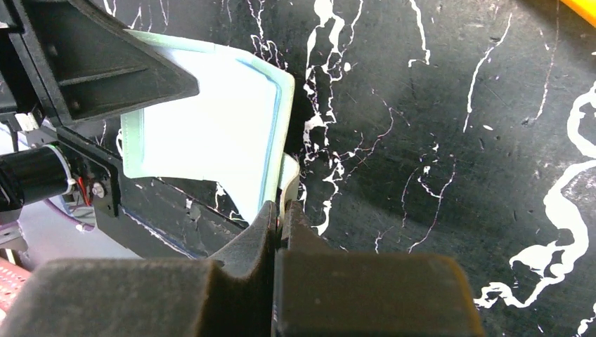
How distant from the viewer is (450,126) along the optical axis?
156 mm

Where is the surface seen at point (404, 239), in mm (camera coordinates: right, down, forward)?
(66, 42, 189)

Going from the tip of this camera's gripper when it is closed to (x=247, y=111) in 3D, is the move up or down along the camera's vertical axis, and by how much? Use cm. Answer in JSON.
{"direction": "up", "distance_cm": 5.2}

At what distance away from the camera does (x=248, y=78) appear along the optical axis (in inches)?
6.62

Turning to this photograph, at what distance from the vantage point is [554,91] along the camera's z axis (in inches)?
5.18

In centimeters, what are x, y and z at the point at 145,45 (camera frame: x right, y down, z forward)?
(-8.7, -7.2, 17.2)

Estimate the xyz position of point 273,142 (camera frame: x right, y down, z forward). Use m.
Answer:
(-0.014, -0.016, 0.170)

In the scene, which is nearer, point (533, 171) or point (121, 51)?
point (533, 171)

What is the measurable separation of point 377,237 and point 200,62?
0.153 metres

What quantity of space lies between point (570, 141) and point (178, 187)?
0.286 m

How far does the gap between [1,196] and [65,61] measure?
0.246 metres

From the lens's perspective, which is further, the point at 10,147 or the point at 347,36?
the point at 10,147

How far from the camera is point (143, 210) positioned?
1.115 feet

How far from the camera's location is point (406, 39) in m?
0.154

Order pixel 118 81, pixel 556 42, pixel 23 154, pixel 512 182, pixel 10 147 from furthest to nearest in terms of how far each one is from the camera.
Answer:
1. pixel 10 147
2. pixel 23 154
3. pixel 118 81
4. pixel 512 182
5. pixel 556 42

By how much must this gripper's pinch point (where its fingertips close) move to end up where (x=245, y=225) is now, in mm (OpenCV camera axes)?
(-37, 28, 110)

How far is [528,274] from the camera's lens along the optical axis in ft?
0.523

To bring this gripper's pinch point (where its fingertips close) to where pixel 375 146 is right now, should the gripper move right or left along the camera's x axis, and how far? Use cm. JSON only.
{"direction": "right", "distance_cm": 5.3}

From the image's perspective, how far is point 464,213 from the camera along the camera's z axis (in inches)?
6.54

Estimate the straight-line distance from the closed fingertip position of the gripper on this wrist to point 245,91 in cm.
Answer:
7.0

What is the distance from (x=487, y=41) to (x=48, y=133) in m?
0.488

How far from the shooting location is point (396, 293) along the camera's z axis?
31 mm

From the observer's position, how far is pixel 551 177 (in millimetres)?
142

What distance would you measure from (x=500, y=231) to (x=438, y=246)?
1.31 inches

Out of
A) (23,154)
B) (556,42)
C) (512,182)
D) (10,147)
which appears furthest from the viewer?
(10,147)

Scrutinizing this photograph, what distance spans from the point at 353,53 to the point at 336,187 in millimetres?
83

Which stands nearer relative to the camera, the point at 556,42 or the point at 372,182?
the point at 556,42
